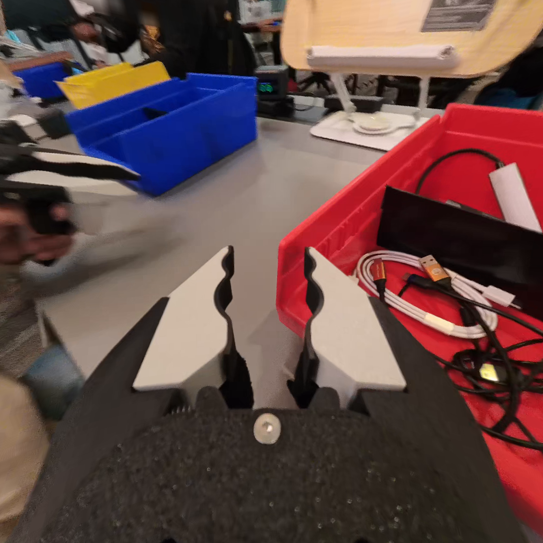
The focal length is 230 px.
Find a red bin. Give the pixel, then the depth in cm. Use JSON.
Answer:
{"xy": [332, 232], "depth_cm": 17.8}

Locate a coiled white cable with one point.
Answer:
(411,311)

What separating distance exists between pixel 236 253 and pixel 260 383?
6.08 inches

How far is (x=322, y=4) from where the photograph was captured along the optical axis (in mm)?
350

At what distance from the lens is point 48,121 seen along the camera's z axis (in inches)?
26.23

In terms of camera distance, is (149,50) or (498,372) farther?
(149,50)

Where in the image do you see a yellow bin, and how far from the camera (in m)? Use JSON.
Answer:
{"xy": [111, 82], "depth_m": 0.711}

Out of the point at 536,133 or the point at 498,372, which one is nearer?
the point at 498,372

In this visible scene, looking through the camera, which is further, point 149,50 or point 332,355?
point 149,50

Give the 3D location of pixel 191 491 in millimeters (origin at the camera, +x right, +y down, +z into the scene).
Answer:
(-14, 40, 41)

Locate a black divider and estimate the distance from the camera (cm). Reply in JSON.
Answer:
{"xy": [458, 238], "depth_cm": 19.4}

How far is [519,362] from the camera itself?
0.167 meters

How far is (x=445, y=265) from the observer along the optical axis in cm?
21.6

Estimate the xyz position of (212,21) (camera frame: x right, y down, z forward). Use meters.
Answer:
(-0.262, -1.110, 1.012)

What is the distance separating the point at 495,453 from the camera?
0.097m

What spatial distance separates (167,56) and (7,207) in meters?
1.090

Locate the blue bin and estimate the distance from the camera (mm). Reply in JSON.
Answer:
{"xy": [176, 132], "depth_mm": 359}

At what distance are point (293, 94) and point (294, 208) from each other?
548 millimetres

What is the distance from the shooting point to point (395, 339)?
2.94 inches

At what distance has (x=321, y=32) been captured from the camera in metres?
0.360

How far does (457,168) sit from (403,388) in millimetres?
304

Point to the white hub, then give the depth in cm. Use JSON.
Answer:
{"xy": [512, 196], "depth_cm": 21.2}

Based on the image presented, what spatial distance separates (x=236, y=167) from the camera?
16.84 inches
